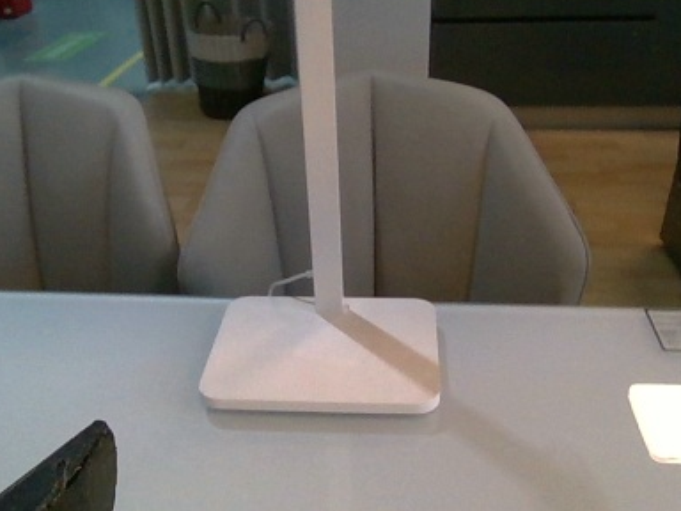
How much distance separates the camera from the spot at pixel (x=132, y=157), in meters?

I'd estimate 0.935 m.

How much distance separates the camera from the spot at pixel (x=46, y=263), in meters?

I'd estimate 1.028 m.

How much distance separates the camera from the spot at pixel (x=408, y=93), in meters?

I'd estimate 0.940 m.

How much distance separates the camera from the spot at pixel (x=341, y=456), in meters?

I'd estimate 0.594 m.

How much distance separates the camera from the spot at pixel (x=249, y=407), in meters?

I'd estimate 0.638 m.

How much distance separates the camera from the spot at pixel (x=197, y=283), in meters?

I'd estimate 0.870 m.

